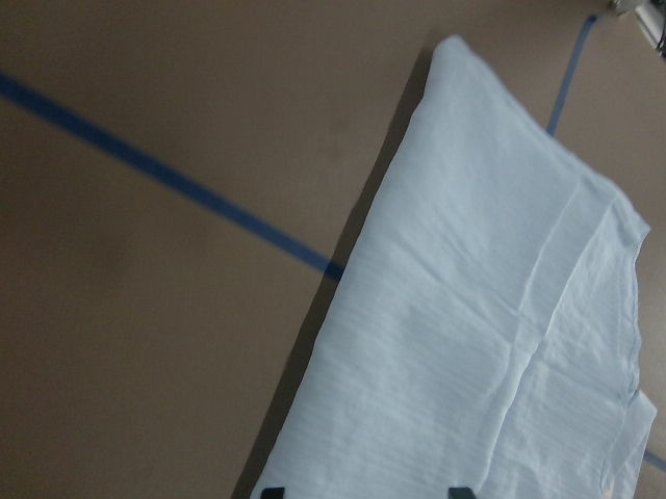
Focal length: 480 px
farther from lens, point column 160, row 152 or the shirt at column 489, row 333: the shirt at column 489, row 333
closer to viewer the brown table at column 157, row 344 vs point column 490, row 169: the brown table at column 157, row 344
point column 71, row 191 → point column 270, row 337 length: 12.3 cm
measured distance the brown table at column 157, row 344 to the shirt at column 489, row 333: 23.6 cm
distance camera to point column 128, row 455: 23.1 cm
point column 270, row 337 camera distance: 27.0 cm
